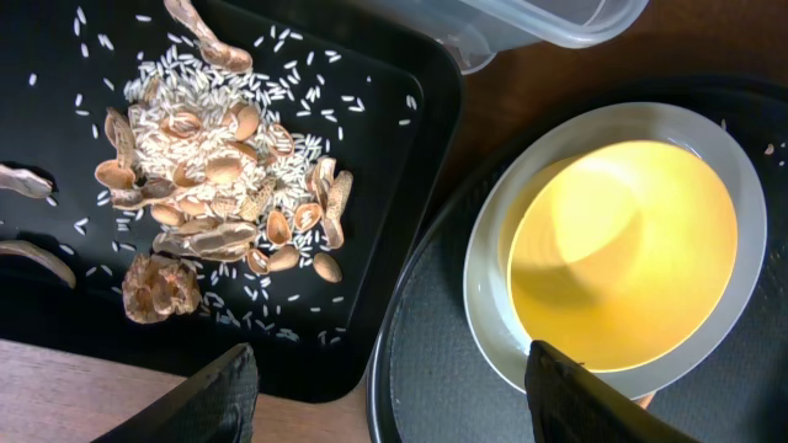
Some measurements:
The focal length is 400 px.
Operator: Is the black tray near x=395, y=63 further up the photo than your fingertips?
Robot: Yes
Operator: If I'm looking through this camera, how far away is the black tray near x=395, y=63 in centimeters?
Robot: 20.5 cm
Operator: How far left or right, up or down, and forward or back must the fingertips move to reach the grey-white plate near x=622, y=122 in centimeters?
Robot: Right: 12.4 cm, up: 2.6 cm, forward: 14.7 cm
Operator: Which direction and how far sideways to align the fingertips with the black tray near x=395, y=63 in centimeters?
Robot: Right: 0.1 cm
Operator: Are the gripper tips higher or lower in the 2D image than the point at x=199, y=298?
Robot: Lower
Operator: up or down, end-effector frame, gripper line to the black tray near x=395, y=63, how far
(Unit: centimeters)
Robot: Up: 5.5 cm
